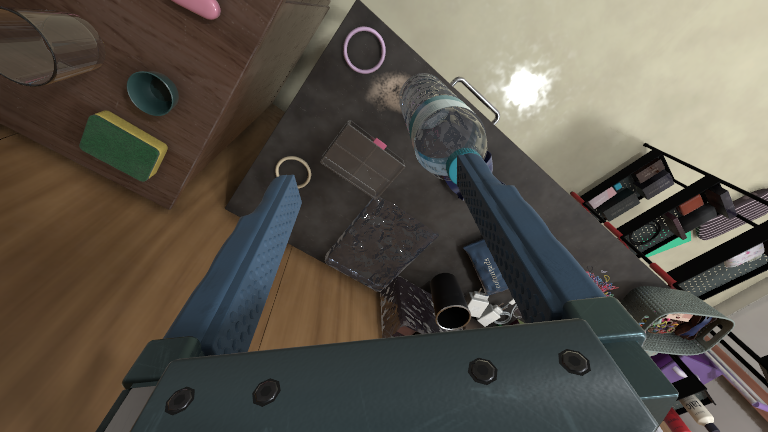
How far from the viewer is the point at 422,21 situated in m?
1.116

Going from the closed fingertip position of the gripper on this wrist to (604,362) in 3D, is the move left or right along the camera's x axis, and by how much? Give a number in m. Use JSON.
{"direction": "right", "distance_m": 0.040}

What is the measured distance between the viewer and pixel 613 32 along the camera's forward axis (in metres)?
1.157

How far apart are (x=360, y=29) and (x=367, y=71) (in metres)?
0.061

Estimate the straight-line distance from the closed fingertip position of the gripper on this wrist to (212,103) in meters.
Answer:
0.432

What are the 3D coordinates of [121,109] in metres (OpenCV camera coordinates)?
(-0.389, -0.158, 0.486)

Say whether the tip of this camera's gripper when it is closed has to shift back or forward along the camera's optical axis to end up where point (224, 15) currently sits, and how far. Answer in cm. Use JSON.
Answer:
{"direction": "forward", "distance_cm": 26.2}

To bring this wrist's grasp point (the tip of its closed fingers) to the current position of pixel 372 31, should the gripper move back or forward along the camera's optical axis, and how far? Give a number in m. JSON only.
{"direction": "forward", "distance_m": 0.341}

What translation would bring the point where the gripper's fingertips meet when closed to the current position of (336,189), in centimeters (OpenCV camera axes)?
(-9.2, -3.5, 49.2)

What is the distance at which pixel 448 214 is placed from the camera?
702 millimetres

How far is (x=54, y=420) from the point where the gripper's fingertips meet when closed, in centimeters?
41.5

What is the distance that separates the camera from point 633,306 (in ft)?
2.700

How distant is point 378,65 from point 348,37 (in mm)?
62

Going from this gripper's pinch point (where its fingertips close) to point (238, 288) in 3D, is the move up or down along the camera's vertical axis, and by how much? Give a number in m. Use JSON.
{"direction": "down", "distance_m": 0.040}

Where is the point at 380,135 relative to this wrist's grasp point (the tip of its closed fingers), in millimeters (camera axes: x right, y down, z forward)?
(-3, -130, 437)

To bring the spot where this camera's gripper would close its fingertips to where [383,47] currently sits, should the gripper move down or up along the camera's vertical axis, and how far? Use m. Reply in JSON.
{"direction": "up", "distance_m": 0.249}

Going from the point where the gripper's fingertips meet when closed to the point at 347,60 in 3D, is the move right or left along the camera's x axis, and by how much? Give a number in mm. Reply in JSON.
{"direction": "left", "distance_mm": 55}

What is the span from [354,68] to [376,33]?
62mm

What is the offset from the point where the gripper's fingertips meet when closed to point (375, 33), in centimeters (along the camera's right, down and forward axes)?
(-1.0, -26.5, 34.3)

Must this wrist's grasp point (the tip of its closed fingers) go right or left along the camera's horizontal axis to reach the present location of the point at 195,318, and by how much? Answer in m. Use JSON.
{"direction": "left", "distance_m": 0.046}
